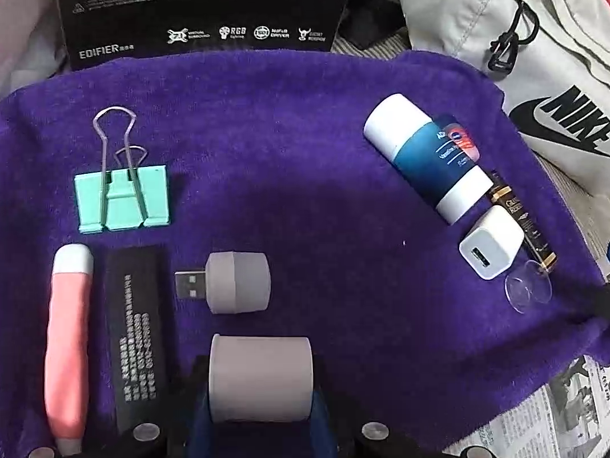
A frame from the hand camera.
(1) Should a person facing the camera turn right to look at the teal binder clip?
Solution: yes
(2) With x increasing toward the image's left edge, which of the grey USB light or the teal binder clip has the larger x?
Solution: the teal binder clip
(3) When adding a border on one side to centre the pink tube, which side gets the border, left or right?
Solution: left
(4) In standard image coordinates, is the x value of the pink tube greater than half the image width?
Solution: no
(5) For a person standing where the camera is and facing the same way, which hand, left or right, is nearer to the black bar?
Solution: left
